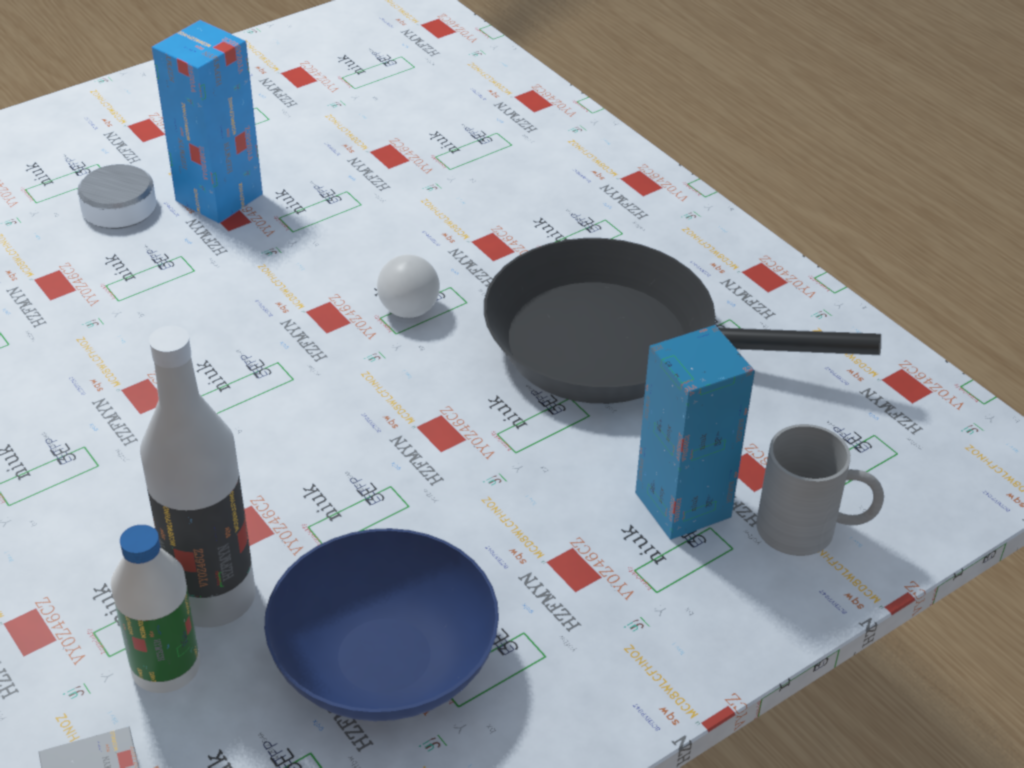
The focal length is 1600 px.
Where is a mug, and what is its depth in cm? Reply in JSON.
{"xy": [808, 503], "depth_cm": 142.2}
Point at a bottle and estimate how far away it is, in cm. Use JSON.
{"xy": [154, 613], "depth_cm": 127.7}
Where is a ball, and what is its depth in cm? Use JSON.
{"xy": [408, 286], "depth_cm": 166.1}
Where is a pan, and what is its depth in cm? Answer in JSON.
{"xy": [612, 316], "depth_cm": 170.9}
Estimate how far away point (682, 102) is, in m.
3.606
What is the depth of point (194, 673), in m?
1.356
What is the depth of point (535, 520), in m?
1.497
